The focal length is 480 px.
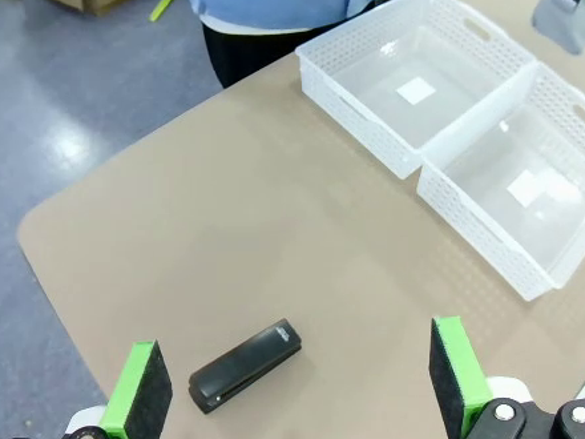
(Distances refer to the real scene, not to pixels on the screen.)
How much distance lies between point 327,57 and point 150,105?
4.431 feet

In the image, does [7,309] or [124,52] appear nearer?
[7,309]

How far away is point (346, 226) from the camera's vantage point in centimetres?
55.9

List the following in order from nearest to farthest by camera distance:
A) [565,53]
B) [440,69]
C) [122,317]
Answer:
[122,317] < [440,69] < [565,53]

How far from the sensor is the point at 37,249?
1.728 ft

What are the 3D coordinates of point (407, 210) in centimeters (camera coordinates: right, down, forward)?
(13.9, -1.0, 57.3)

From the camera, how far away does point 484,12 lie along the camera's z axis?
77.9cm

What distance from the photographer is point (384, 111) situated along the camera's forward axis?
64.5 cm

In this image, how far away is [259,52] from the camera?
2.716 feet

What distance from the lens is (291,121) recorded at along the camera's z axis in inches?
24.84

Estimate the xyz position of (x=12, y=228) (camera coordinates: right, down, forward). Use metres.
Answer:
(-1.002, 0.037, 1.533)

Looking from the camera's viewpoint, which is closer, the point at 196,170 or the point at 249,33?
the point at 196,170

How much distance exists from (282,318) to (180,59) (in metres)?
1.71

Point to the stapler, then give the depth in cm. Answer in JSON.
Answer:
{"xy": [247, 367], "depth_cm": 43.6}

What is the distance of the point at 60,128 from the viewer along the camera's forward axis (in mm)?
1760

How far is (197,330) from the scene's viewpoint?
19.40 inches

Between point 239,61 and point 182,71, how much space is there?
3.818 feet

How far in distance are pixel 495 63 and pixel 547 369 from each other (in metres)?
0.45
